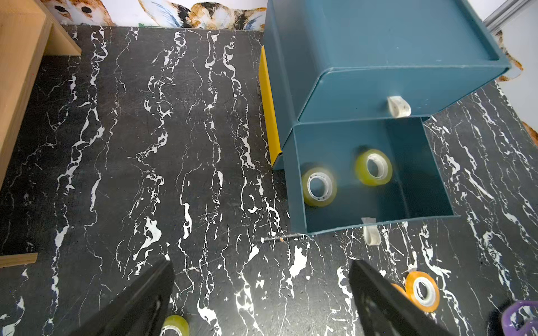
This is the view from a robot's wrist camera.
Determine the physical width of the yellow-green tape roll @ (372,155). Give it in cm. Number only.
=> 5.1
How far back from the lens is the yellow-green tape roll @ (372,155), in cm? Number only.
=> 28.1
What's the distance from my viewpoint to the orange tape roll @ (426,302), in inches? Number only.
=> 12.1
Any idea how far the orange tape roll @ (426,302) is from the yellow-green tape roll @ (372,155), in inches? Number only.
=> 9.7
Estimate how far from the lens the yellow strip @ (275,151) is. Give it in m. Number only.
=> 0.306
